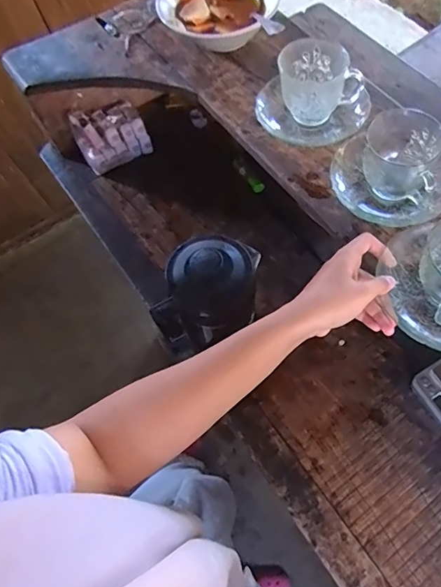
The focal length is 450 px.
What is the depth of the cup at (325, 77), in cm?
54.8
